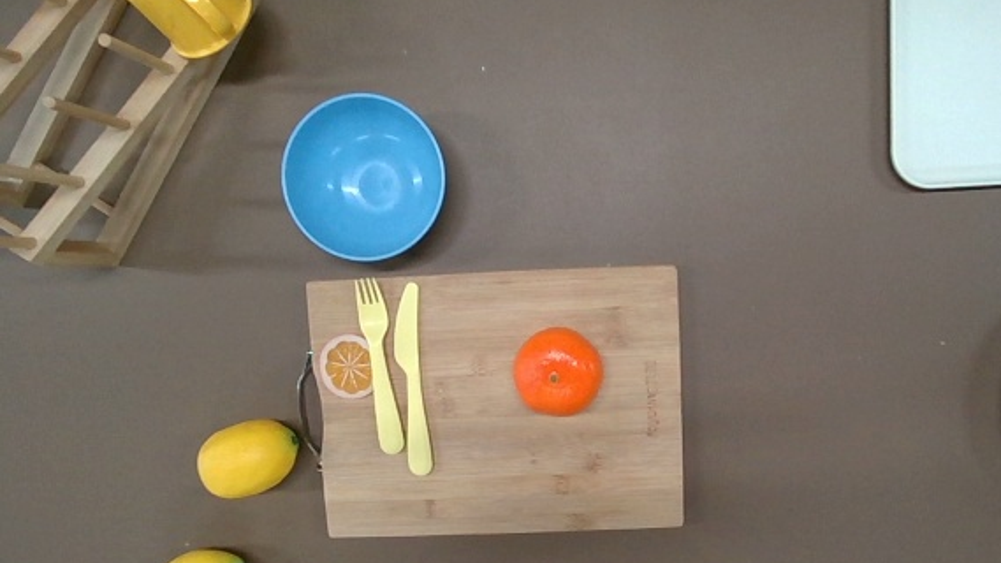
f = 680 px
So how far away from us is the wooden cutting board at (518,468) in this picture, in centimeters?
61.6

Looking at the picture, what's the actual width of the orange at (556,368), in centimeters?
7.3

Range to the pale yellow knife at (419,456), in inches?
24.2

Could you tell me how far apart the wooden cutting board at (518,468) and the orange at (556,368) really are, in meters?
0.118

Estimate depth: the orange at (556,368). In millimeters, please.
553

